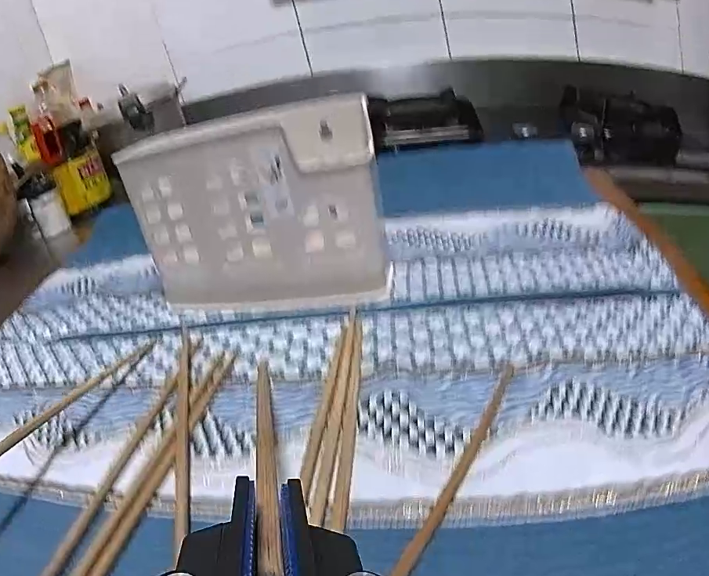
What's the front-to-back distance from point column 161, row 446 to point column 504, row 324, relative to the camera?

6.0 cm

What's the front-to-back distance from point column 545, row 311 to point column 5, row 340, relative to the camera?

8.2 cm

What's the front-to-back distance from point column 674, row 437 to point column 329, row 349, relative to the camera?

10.8 cm

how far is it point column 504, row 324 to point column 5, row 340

47.8 cm

